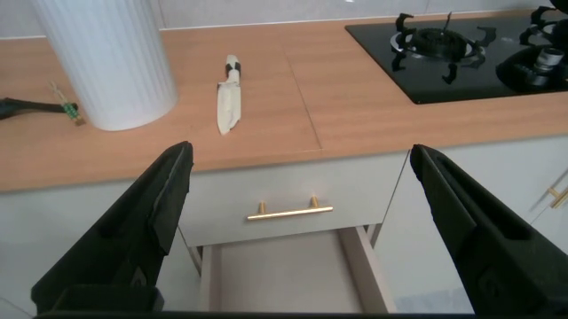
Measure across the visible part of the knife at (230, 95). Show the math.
Real size ≈ 3.5 cm
Endpoints: (217, 95), (240, 95)
Size in pixels = 240 - 217 = 23 px
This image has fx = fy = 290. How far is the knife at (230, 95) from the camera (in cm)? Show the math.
Depth = focal length × real size / size in pixels = 290 × 3.5 / 23 = 44.1 cm
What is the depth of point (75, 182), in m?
0.343
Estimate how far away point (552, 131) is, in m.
0.384
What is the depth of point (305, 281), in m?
0.574
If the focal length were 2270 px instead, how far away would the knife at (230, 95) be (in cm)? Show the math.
Depth = focal length × real size / size in pixels = 2270 × 3.5 / 23 = 345.4 cm
